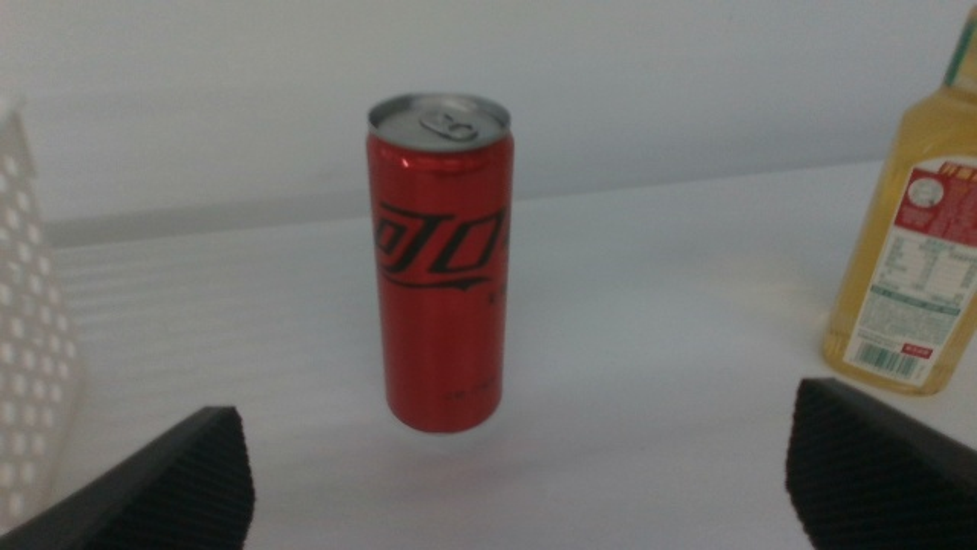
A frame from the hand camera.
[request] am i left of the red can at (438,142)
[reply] No
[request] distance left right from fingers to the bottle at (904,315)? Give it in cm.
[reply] right by 19.1
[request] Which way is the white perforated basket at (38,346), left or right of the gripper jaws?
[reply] left
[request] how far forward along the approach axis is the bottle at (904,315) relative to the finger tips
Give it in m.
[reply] 0.193
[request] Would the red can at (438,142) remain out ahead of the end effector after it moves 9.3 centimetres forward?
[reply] Yes
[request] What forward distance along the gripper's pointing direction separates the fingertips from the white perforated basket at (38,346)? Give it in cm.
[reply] 15.8
